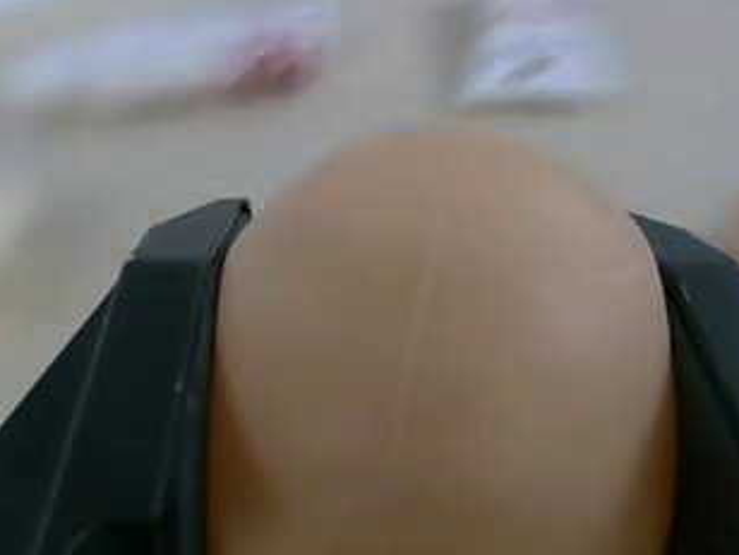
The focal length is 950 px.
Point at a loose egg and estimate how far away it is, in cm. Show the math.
Position in the image: (435, 421)
Edge pixels: (212, 439), (670, 439)
Span in pixels = 670 - 212 = 458 px
True span ≈ 3.4 cm
Distance from the camera = focal length · true span / span in pixels = 950 · 3.4 / 458 = 7.1 cm
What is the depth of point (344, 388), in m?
0.067
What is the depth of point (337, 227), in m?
0.073
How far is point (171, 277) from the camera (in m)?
0.076
